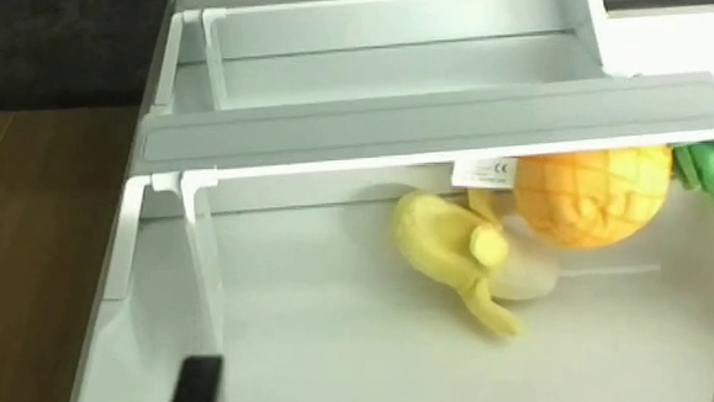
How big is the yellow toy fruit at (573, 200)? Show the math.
True size ≈ 9.1 cm
Edges: (517, 205), (665, 193)
Size in pixels = √((665 - 517)² + (205 - 193)²) = 148 px
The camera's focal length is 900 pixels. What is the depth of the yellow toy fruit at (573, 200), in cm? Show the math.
Distance from the camera = focal length · true size / size in pixels = 900 · 9.1 / 148 = 55.3 cm
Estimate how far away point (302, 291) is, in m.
0.696
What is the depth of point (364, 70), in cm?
94.0
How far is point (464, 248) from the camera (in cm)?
62.8
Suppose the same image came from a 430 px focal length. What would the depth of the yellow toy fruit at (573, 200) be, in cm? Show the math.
Distance from the camera = focal length · true size / size in pixels = 430 · 9.1 / 148 = 26.4 cm
